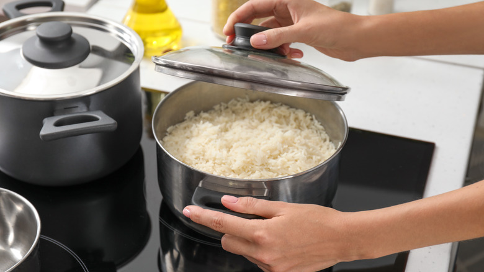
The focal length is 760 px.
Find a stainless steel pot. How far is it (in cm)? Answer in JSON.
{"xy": [215, 185], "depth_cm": 75.3}
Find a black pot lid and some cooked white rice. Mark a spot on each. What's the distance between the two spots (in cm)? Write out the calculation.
Black pot lid: at (250, 68), depth ≈ 76.2 cm
Cooked white rice: at (250, 140), depth ≈ 87.9 cm
Difference across the image ≈ 7.3 cm
Depth difference = 87.9 - 76.2 = 11.7 cm
Distance = √(difference across the image² + depth difference²) = √(7.3² + 11.7²) = 13.8 cm
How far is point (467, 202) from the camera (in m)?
0.69
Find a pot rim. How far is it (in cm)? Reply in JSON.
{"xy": [248, 180], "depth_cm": 73.9}
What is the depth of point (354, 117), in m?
1.05
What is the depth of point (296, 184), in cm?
76.4
